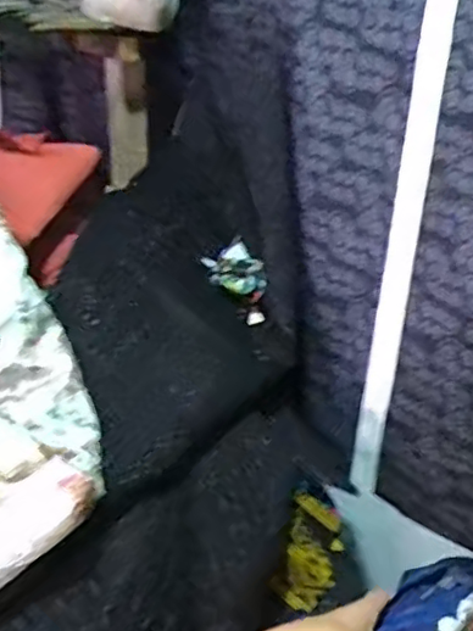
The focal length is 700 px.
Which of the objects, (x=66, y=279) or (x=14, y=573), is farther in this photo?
(x=66, y=279)

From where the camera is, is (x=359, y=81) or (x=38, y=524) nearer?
(x=38, y=524)

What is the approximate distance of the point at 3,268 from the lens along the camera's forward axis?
1.868ft

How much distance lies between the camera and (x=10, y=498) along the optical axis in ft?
1.552

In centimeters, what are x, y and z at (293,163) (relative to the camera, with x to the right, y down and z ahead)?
(6.3, -16.6, 76.3)

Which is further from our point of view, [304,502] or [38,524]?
[304,502]

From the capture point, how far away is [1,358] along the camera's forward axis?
547 millimetres

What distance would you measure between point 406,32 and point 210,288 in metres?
0.332

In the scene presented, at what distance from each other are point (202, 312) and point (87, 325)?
5.78 inches

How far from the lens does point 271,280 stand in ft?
2.567

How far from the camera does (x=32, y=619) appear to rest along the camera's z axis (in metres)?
0.500

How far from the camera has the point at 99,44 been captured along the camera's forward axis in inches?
44.83

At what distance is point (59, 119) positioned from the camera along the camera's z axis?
4.811 ft

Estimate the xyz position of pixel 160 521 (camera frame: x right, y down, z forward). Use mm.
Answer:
(-59, 162, 551)

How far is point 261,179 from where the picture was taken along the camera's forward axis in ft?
2.587

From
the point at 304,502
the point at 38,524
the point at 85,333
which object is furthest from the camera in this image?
the point at 304,502

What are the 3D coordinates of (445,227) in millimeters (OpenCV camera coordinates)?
(198, -84, 650)

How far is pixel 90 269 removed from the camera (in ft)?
2.139

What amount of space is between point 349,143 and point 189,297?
0.227 m

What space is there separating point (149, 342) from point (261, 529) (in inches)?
7.56

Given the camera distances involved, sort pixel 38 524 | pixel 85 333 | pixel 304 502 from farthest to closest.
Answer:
pixel 304 502, pixel 85 333, pixel 38 524

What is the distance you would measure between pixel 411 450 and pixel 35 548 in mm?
420

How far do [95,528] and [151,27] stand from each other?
0.630 metres
